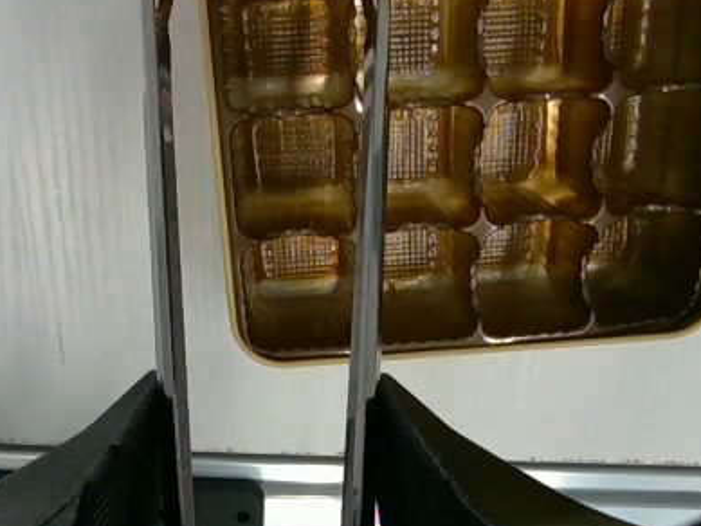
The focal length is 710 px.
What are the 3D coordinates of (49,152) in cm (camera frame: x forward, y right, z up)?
(28.1, -12.3, 4.5)

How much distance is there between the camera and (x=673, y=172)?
10.74 inches

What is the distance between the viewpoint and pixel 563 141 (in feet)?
0.873

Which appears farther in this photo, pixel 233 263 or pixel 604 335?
pixel 604 335

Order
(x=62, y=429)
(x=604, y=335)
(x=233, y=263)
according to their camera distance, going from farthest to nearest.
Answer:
(x=62, y=429) > (x=604, y=335) > (x=233, y=263)

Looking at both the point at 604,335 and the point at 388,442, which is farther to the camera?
the point at 604,335

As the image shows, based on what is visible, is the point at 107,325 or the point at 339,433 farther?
the point at 339,433

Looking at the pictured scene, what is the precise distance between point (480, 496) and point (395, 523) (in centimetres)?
3.3

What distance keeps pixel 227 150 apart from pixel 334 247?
0.067 metres

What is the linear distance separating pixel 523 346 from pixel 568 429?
0.326 ft

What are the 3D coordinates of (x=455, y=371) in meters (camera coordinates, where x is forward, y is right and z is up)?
(0.329, 0.047, -0.050)

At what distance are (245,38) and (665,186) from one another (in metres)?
0.162

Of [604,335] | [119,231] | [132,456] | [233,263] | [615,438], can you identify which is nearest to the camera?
[132,456]

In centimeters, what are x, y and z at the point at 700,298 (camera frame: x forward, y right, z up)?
(27.5, 12.9, -1.4)

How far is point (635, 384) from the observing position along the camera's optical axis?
13.43 inches

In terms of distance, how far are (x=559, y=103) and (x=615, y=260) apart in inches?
2.64

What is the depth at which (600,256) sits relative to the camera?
0.282 metres

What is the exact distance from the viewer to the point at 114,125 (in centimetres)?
28.2

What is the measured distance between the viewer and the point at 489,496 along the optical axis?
86 mm

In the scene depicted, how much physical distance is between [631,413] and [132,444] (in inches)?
11.65

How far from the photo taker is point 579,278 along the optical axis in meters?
0.275

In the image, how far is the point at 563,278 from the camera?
10.99 inches

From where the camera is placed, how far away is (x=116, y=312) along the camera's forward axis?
0.303 m
